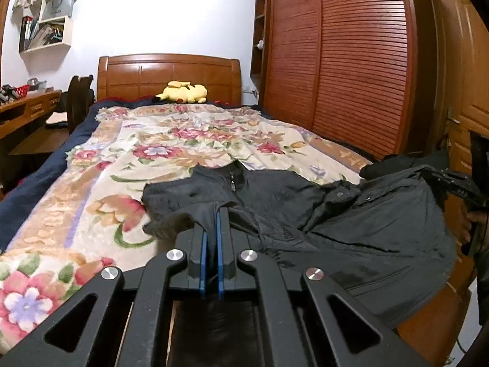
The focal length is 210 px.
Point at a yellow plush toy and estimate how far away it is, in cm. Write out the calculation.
Pixel: (179, 91)
Edges: (163, 90), (206, 93)
Size in the image = √((206 - 163)² + (93 - 90)²) = 43 px
True size ≈ 37.9 cm
Depth = focal length · true size / size in the image = 210 · 37.9 / 43 = 185.1 cm
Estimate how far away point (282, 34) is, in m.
1.482
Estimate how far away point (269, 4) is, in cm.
151.5
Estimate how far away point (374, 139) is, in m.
0.863
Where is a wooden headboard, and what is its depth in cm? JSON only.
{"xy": [131, 77], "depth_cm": 174.0}
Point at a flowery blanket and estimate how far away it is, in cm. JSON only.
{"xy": [84, 227], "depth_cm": 39.3}
